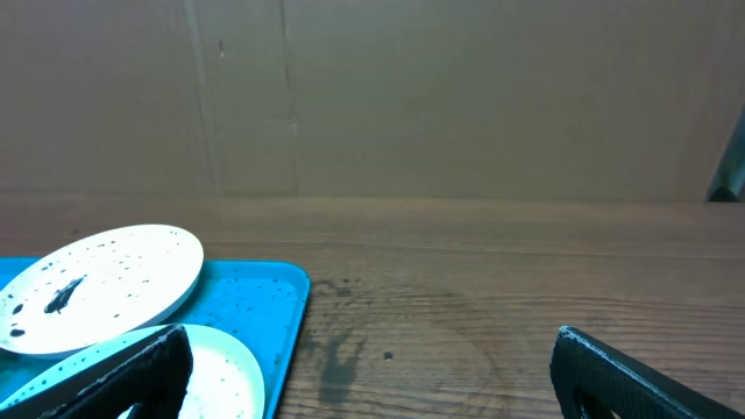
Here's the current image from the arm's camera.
Prompt: Which side of the fingers is the tray at (247, 302) on, and how far over?
(A) 5.0 inches right (B) 5.0 inches left
Response: (B) 5.0 inches left

Prompt: Relative to my gripper, is the white plate at (135, 262) on the left or the right?
(A) right (B) left
Response: (B) left

Prompt: 5 inches forward along the gripper axis — would that still leave it short of the white plate at (135, 262)?
(A) No (B) Yes
Response: (B) Yes

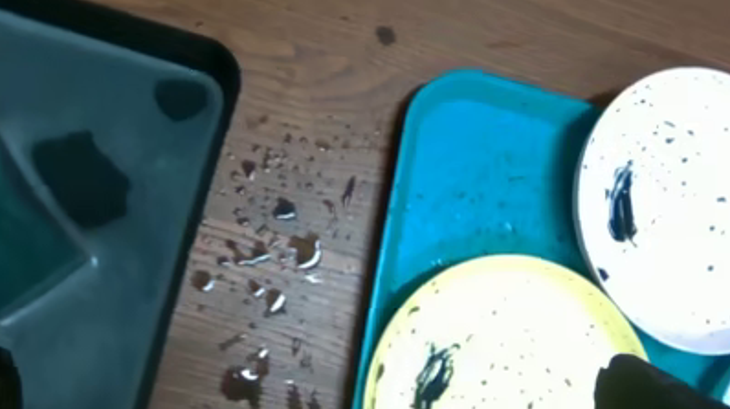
Prompt: Which side of the fingers is the speckled white plate at (699, 187) on, and how far over?
(A) 10.6 inches left (B) 10.6 inches right
Response: (B) 10.6 inches right

Prompt: Relative to my gripper, is the tray at (496, 132) on the left or the right?
(A) left (B) right
Response: (B) right

Prompt: 24 inches forward along the gripper axis — would that still leave it short of the speckled white plate at (699, 187)?
(A) Yes (B) No
Response: (B) No

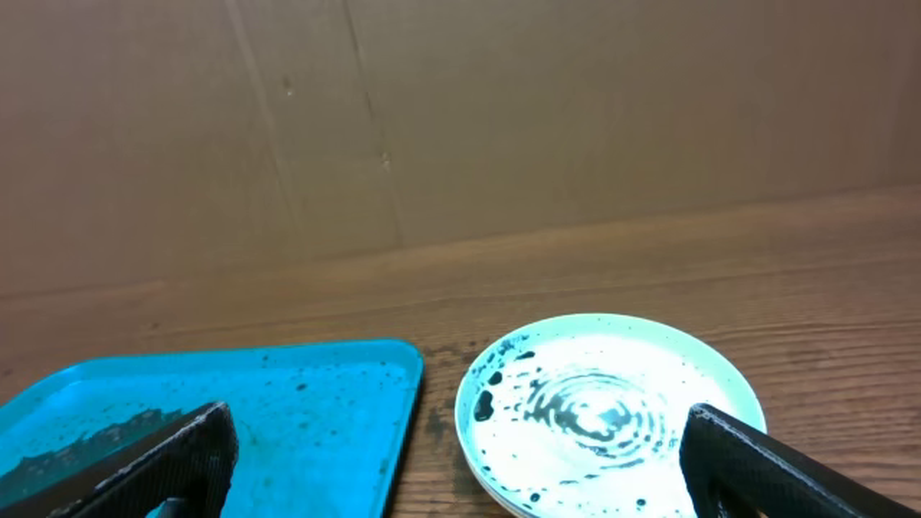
Prompt: Which side of the fingers is the white plate at (580, 390) on, and how far over?
(A) 3.4 inches left (B) 3.4 inches right
Response: (B) 3.4 inches right

Prompt: 4 inches forward along the gripper axis — would that still leave it short of the white plate at (580, 390)?
(A) Yes (B) No
Response: (A) Yes

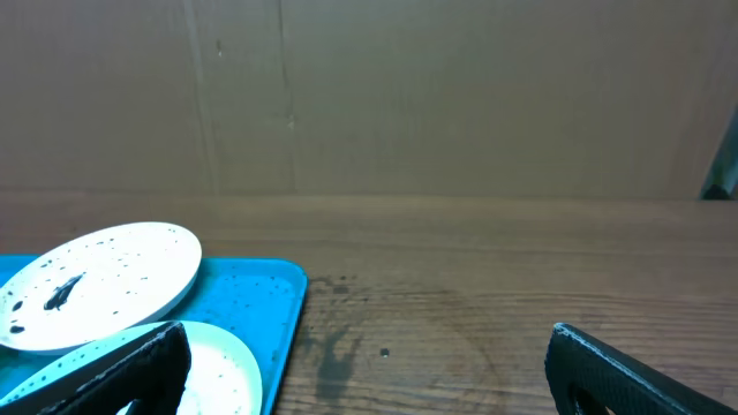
Prompt: Which side of the fingers is the white plate at (134, 259) on, and how far over?
(A) 10.6 inches right (B) 10.6 inches left
Response: (B) 10.6 inches left

Prompt: 15 inches forward along the gripper axis — would that still leave it short of the white plate at (134, 259)?
(A) No (B) Yes
Response: (A) No

